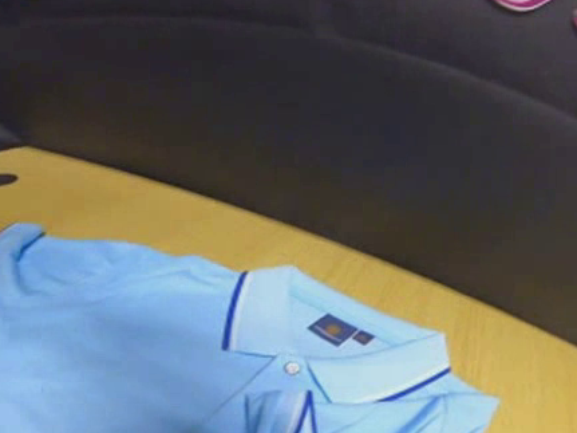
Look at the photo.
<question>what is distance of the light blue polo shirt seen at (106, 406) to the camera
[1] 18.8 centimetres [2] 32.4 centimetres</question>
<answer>1</answer>
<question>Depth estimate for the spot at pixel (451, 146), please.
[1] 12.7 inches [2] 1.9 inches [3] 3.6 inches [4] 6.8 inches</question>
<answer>1</answer>
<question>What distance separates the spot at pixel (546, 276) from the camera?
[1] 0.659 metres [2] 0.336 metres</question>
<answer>2</answer>
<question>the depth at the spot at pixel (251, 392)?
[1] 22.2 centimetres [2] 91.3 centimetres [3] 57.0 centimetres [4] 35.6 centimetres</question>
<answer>1</answer>
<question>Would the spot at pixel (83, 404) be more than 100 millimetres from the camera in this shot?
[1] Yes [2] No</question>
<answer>1</answer>
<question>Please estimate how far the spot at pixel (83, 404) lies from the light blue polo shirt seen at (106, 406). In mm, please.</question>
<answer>14 millimetres</answer>
